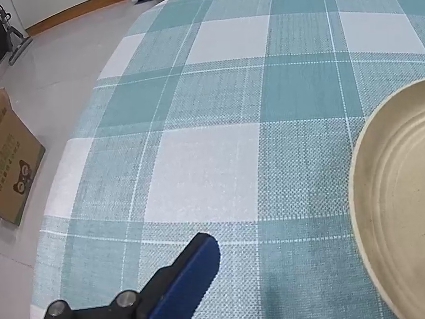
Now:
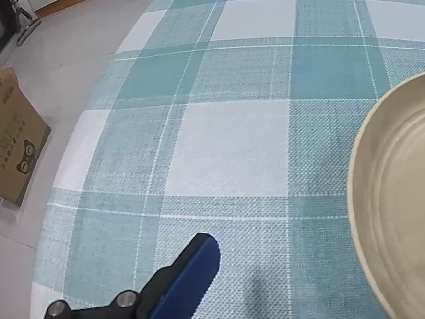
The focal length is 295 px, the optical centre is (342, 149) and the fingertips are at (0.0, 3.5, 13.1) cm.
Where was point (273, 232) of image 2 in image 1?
[244, 256]
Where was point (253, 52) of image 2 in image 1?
[226, 74]
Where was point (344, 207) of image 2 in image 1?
[315, 229]
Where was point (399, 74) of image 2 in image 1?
[370, 89]
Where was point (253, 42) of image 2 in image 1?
[226, 64]
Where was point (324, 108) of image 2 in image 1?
[293, 130]
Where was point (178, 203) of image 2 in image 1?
[157, 230]
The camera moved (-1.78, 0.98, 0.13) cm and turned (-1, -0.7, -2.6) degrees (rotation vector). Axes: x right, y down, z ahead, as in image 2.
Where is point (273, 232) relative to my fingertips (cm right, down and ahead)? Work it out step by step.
In image 1: (244, 256)
Lens distortion: too large to triangulate
Depth by eye: about 14.7 cm
Right of the camera: about -3.6 cm
Down from the camera: about 4.4 cm
From the fingertips = (right, down, depth) - fingertips = (-3.6, 4.4, 14.7) - (0.0, 3.5, 13.1) = (-3.6, 0.9, 1.6) cm
Between the fingers? maybe
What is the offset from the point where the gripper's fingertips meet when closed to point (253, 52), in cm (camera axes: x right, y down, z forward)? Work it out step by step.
In image 1: (226, 74)
Lens distortion: too large to triangulate
Depth by eye: about 22.6 cm
Right of the camera: about -7.3 cm
Down from the camera: about -8.0 cm
From the fingertips = (right, down, depth) - fingertips = (-7.3, -8.0, 22.6) - (0.0, 3.5, 13.1) = (-7.3, -11.5, 9.5) cm
Between the fingers? no
